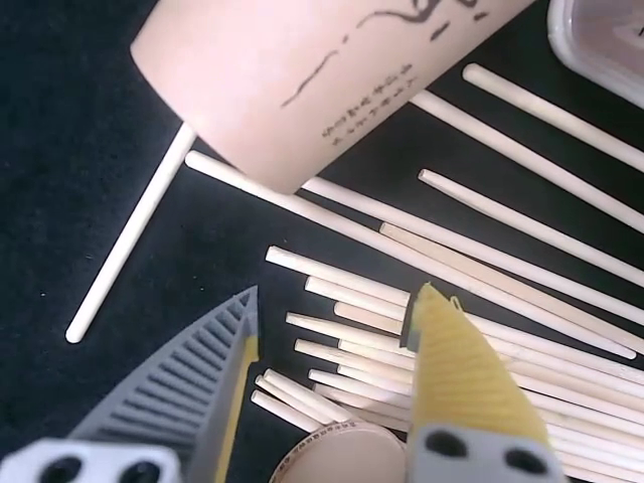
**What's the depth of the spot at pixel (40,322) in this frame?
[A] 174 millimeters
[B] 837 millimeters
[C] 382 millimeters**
[A] 174 millimeters

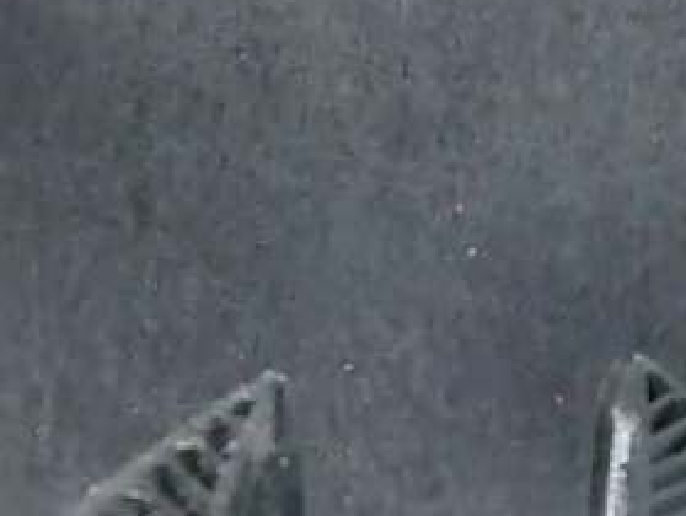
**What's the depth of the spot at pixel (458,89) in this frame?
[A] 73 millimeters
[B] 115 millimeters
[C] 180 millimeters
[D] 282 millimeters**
[C] 180 millimeters

